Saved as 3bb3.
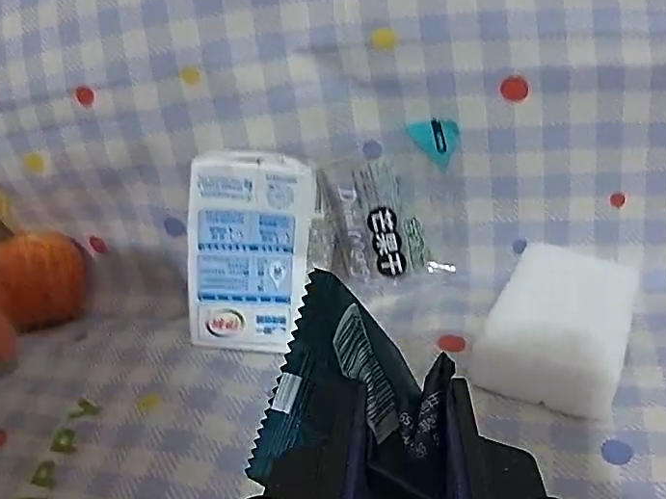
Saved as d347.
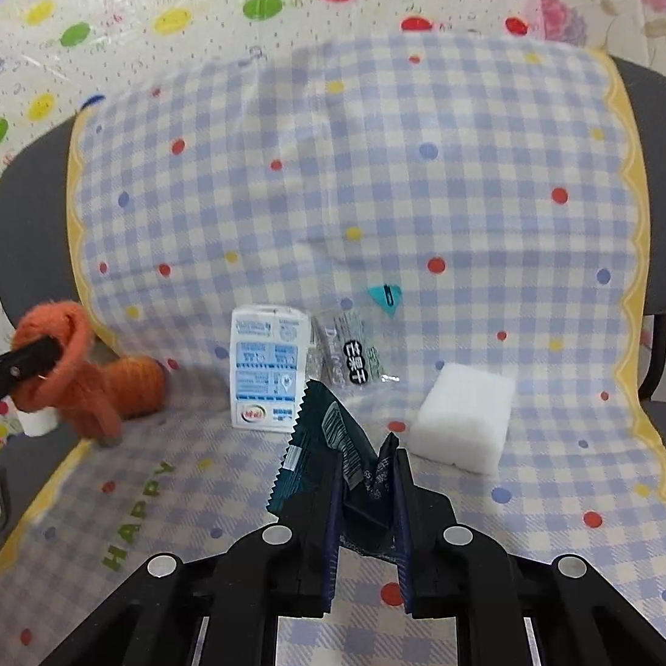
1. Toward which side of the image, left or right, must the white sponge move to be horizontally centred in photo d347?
Left
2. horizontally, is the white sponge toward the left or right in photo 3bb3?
Right
